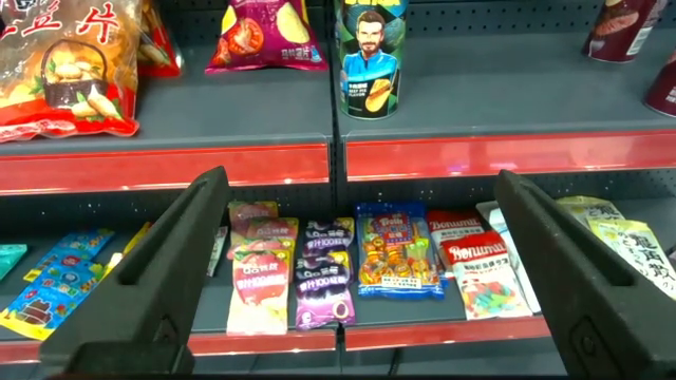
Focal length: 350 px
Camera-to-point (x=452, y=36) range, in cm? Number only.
57.0

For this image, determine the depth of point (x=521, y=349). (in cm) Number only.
100.2

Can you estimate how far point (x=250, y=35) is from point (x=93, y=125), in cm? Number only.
21.4

